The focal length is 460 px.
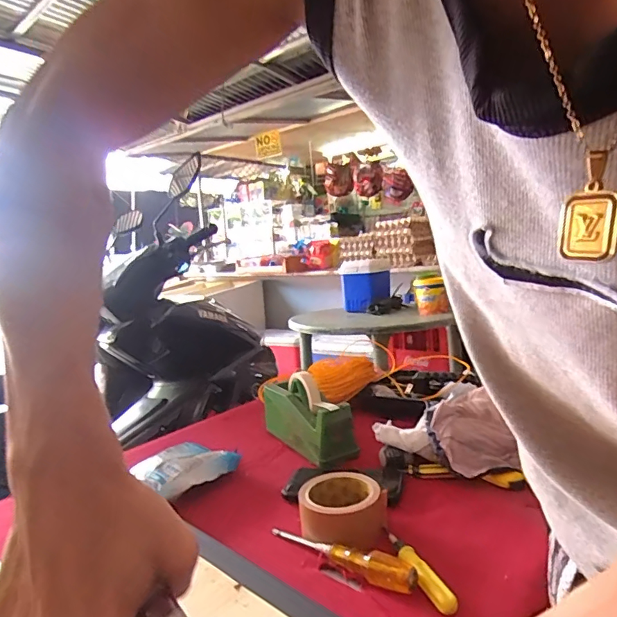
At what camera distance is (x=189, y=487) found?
650mm

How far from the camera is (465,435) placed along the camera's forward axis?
676mm

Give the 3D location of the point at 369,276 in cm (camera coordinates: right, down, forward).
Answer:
(34.6, -18.0, 263.5)

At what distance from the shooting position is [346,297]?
2.611 m

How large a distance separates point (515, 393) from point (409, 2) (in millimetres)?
231

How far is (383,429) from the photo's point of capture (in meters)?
0.710

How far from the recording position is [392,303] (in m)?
2.465

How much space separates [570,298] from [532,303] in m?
0.027

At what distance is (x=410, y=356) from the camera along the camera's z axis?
269.8 centimetres

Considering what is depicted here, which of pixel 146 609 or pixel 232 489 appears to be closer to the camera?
pixel 146 609

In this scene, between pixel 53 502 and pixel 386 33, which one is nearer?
pixel 386 33

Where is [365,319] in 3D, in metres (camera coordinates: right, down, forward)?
(0.298, 0.060, 2.437)

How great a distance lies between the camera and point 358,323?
236.6cm

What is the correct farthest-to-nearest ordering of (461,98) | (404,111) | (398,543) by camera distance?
(398,543), (404,111), (461,98)

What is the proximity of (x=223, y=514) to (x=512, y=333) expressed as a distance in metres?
0.499

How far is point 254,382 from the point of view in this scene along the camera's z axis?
147.1 centimetres

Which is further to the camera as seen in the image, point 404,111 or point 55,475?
point 55,475

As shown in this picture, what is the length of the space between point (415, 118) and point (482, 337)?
0.150 metres

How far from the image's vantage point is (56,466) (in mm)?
230

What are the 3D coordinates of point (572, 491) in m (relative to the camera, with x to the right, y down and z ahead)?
(0.157, 0.109, 0.274)

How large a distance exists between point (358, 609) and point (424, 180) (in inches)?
16.06

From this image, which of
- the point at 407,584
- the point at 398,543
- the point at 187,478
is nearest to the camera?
the point at 407,584

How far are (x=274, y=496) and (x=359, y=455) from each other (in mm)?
162
